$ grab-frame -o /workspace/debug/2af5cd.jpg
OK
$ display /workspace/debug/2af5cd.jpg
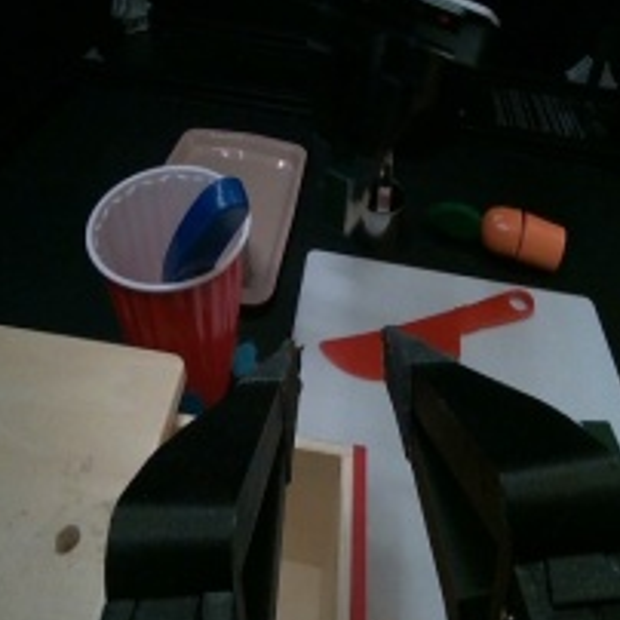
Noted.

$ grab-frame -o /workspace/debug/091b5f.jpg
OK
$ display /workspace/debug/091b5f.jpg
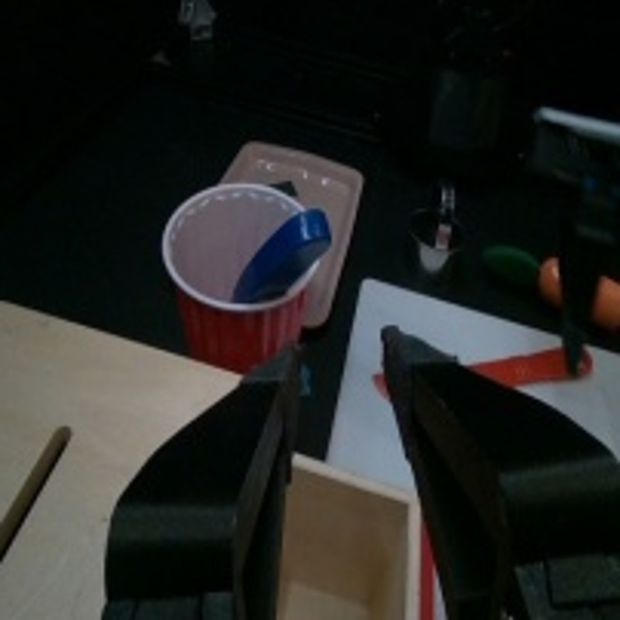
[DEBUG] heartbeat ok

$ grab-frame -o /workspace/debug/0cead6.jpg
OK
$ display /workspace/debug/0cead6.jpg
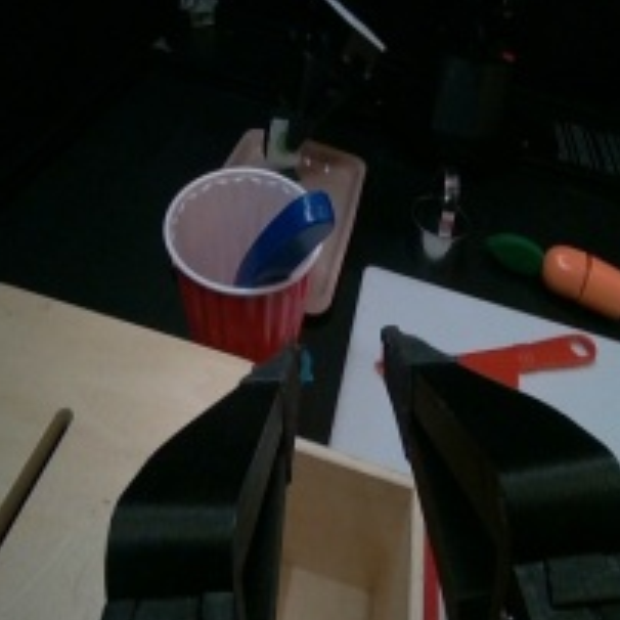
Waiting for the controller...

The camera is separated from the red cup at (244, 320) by 260 mm.
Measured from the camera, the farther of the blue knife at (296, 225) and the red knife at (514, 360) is the red knife.
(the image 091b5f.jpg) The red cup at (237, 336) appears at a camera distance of 262 mm.
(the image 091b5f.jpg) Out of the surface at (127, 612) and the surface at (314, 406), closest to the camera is the surface at (127, 612).
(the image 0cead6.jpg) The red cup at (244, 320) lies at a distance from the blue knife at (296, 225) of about 64 mm.
